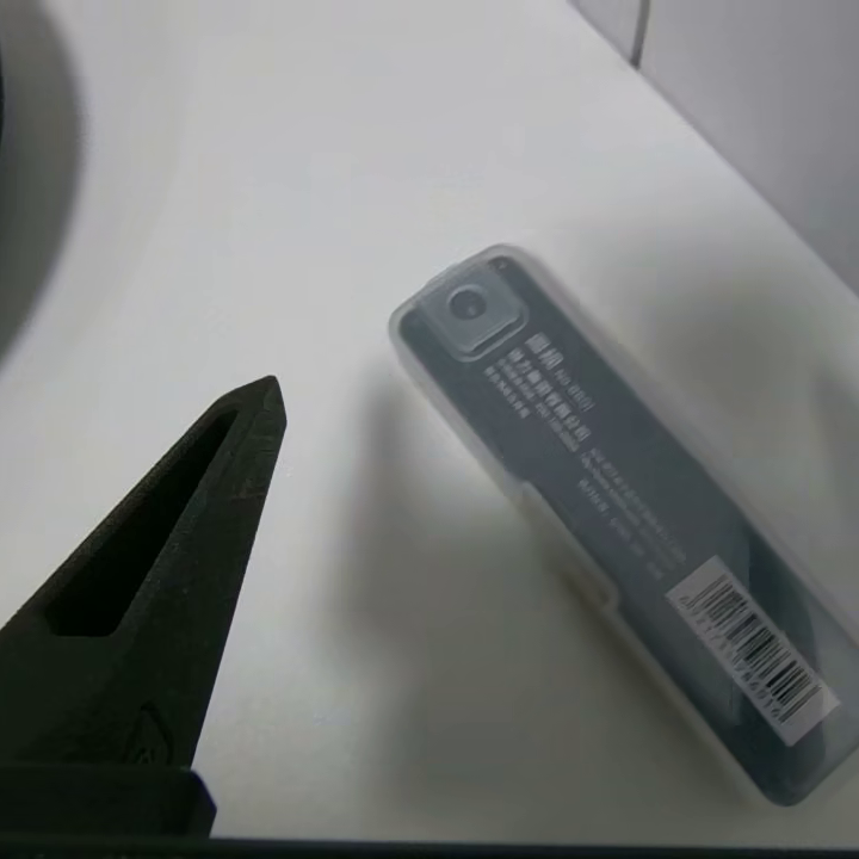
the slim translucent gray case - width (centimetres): 3.1
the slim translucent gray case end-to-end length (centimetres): 11.9
